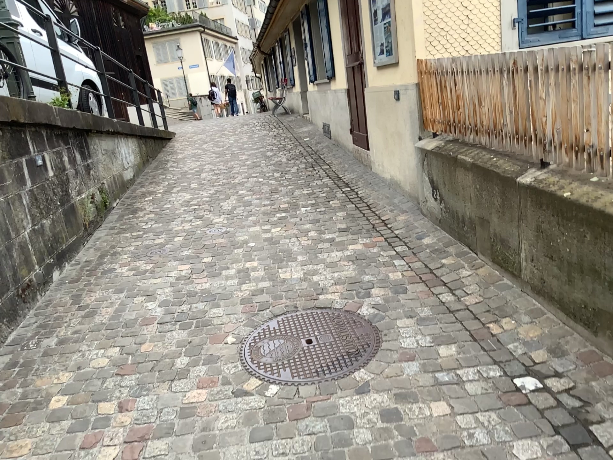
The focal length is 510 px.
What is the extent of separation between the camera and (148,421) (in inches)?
86.6

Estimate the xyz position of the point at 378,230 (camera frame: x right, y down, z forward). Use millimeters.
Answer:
(641, -2, 4230)

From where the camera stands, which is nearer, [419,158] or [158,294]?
[158,294]

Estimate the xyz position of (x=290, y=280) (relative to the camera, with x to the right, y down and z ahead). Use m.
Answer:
(-0.08, 0.34, 3.50)

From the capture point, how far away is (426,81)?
384 cm

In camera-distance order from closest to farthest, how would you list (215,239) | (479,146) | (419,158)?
(479,146)
(419,158)
(215,239)

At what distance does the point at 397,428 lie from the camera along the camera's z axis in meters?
2.00

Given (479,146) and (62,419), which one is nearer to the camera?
(62,419)

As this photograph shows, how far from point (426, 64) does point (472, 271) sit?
1.57 metres

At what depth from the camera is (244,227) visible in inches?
185

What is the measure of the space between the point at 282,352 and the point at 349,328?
16.1 inches

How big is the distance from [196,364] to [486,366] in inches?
55.6

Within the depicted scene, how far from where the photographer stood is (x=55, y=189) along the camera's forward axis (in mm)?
4262

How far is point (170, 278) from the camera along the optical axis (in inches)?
147

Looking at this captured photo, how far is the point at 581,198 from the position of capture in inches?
88.9

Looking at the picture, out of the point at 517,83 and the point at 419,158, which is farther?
the point at 419,158

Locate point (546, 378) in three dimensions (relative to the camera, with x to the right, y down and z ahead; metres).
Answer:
(1.06, 0.64, 2.20)

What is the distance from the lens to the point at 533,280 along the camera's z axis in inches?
105

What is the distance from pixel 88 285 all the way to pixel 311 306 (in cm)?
177

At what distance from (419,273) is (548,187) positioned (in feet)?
3.78

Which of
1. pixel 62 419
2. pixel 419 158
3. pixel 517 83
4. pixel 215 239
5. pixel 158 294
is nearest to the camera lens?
pixel 62 419

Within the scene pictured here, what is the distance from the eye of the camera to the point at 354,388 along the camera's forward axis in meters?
2.29

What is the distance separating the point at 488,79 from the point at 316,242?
1832 millimetres
